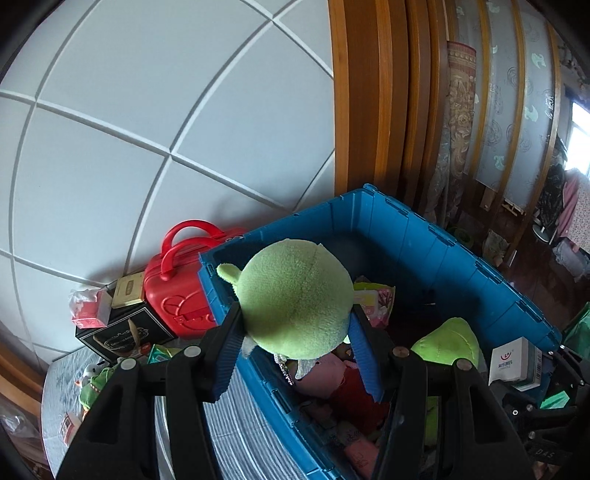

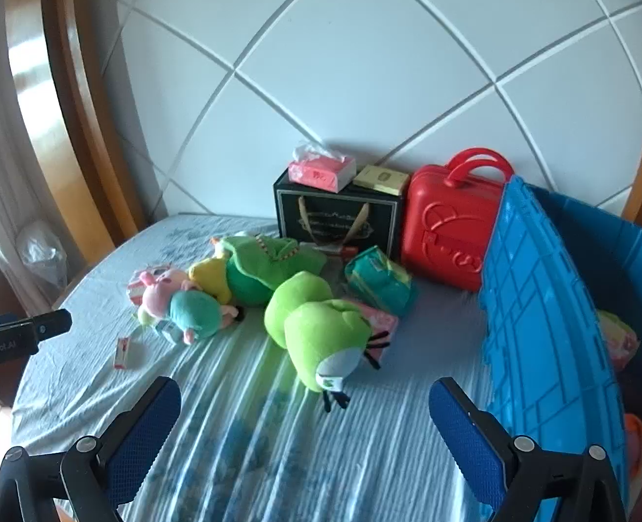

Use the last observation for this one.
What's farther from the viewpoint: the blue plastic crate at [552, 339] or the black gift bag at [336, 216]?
The black gift bag.
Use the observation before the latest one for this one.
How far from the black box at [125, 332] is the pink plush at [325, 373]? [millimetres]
519mm.
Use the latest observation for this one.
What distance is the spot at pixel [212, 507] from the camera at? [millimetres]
315mm.
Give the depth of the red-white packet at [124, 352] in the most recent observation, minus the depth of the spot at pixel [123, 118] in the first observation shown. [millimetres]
204mm.
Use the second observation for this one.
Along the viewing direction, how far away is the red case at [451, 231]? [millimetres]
554mm.
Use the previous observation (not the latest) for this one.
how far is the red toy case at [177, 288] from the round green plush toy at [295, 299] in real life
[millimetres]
422mm.
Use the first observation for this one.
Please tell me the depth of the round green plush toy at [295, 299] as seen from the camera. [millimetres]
100mm.
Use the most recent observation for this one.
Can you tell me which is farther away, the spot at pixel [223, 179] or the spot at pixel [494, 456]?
The spot at pixel [223, 179].
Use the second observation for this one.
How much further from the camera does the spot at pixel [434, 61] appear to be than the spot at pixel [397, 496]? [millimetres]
178mm.
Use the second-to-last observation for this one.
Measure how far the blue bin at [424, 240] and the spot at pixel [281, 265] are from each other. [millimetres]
403mm.
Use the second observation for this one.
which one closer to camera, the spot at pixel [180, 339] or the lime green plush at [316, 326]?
The lime green plush at [316, 326].
